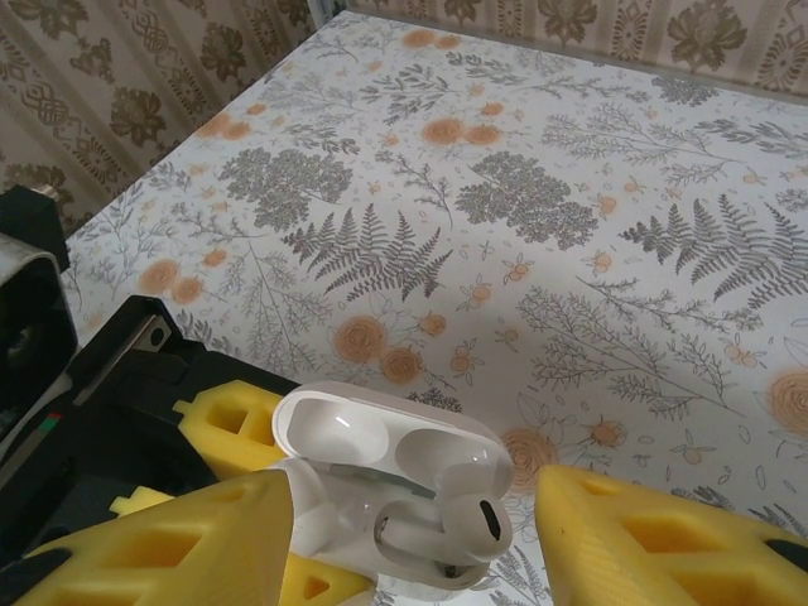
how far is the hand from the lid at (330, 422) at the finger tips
about 3.7 centimetres
